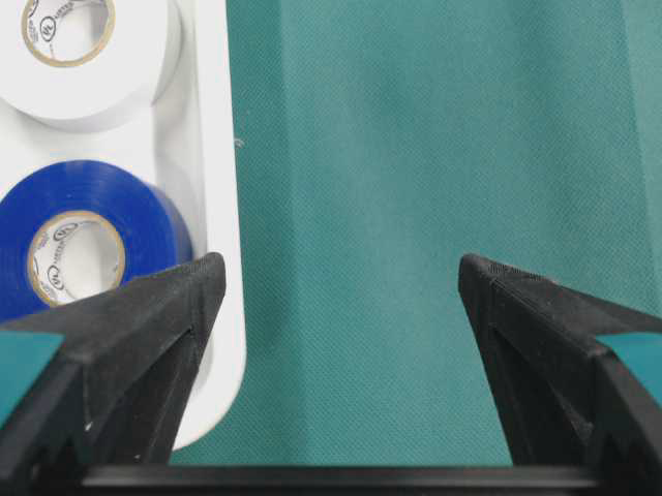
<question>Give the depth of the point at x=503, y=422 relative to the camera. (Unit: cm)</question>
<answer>Looks like 13.6 centimetres.</answer>
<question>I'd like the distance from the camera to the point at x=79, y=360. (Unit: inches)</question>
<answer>The point at x=79, y=360 sits about 3.7 inches away.</answer>
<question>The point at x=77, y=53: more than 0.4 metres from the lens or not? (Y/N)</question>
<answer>N</answer>
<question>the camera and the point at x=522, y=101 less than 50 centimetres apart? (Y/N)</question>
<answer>Y</answer>
